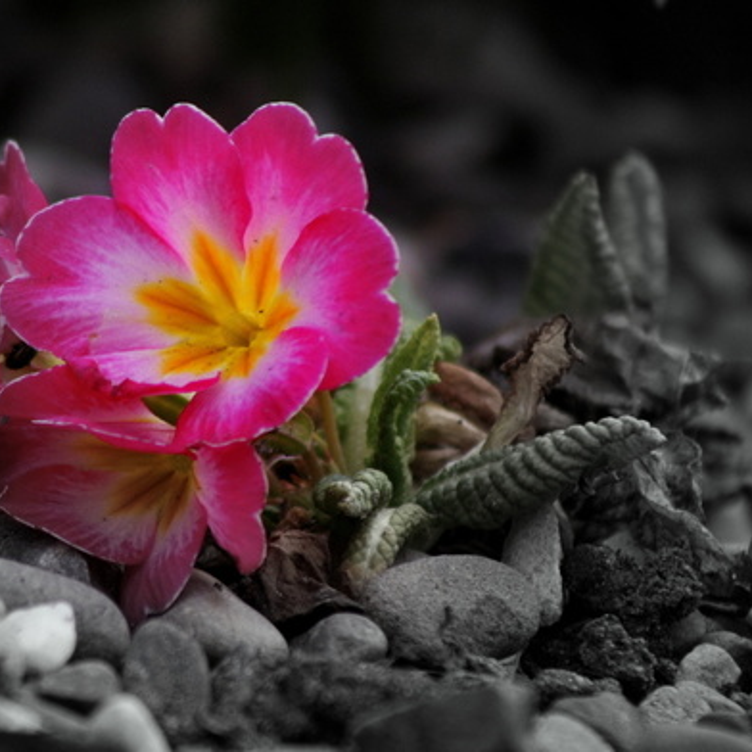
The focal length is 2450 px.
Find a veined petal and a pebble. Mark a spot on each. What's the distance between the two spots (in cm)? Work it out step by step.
Veined petal: at (83, 409), depth: about 21.9 cm
Pebble: at (35, 591), depth: about 20.7 cm
Offset across the image: about 1.6 cm
Depth offset = 21.9 - 20.7 = 1.2 cm
Total distance = sqrt(offset across the image^2 + depth offset^2) = sqrt(1.6^2 + 1.2^2) = 2.0 cm
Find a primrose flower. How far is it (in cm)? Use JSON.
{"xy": [213, 269], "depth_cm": 22.3}
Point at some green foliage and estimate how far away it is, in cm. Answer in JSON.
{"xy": [532, 472], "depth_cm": 22.0}
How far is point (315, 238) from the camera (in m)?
0.214
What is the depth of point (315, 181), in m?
0.216
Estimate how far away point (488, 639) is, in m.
0.214
